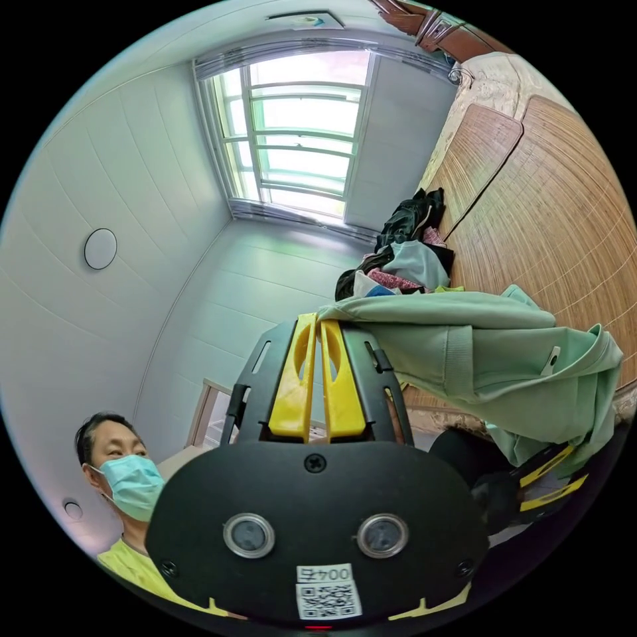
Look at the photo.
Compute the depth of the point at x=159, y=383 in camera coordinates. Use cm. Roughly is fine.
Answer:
~295 cm
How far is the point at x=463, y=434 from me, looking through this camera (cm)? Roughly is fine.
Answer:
~46 cm
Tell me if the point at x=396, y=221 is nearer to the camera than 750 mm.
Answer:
no
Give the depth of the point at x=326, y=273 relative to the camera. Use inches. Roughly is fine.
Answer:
~142 in
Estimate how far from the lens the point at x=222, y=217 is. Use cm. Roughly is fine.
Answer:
~381 cm
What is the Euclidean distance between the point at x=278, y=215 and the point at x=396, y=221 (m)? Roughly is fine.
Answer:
~3.28 m
